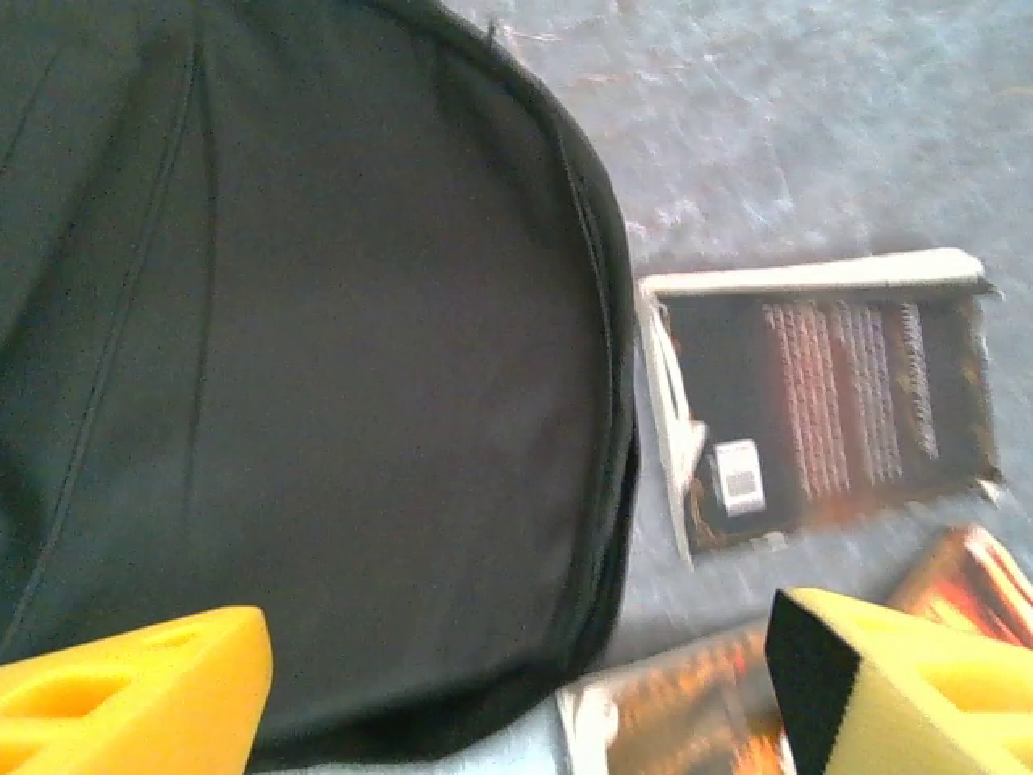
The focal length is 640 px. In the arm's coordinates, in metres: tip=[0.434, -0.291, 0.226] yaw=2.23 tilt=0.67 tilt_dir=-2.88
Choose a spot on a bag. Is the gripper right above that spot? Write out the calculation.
Bag: at (317, 318)
Going straight down, the gripper lands at: (413, 554)
Gap right in the picture ≈ -0.033 m
Gap up in the picture ≈ 0.079 m
Picture right, in the arm's axes = (cos(yaw), sin(yaw)) = (cos(2.23), sin(2.23)) = (-0.612, 0.790)
Picture up, in the arm's axes = (-sin(yaw), cos(yaw)) = (-0.790, -0.612)
Move = gap right * picture right + gap up * picture up = -0.033 * (-0.612, 0.790) + 0.079 * (-0.790, -0.612) = (-0.042, -0.074) m
Goal = tip + move = (0.434, -0.291) + (-0.042, -0.074) = (0.392, -0.365) m
Length of the move = sqrt((-0.042)^2 + (-0.074)^2) = 0.085 m
Lined up (within 0.02 m)? 0.085 >= 0.02, so no
